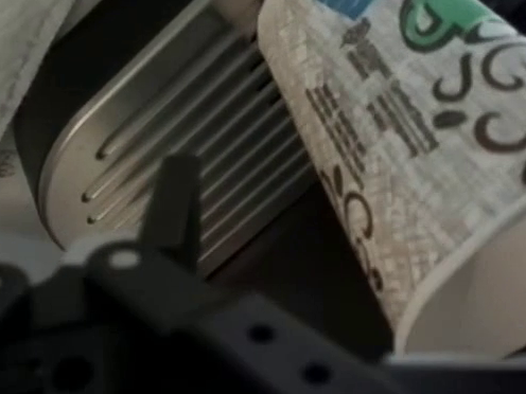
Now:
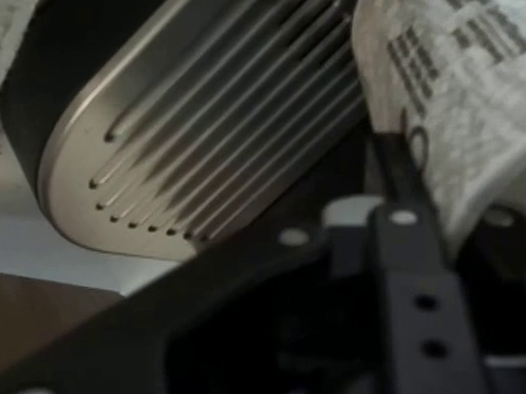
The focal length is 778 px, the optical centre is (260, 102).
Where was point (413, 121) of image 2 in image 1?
moved
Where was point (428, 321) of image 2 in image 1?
on the gripper
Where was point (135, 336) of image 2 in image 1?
on the gripper
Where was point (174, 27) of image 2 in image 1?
[157, 62]
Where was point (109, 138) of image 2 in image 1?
[100, 156]
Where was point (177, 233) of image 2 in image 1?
hidden
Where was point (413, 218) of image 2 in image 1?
on the gripper
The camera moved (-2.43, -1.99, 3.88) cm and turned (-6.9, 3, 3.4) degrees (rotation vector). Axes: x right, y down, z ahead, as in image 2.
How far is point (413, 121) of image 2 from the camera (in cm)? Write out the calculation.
Match in image 1: it moved, so can't triangulate
Estimated depth ≈ 16.1 cm
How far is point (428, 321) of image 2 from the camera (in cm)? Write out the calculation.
Match in image 1: it moves with the camera, so can't triangulate
Estimated depth ≈ 9.4 cm
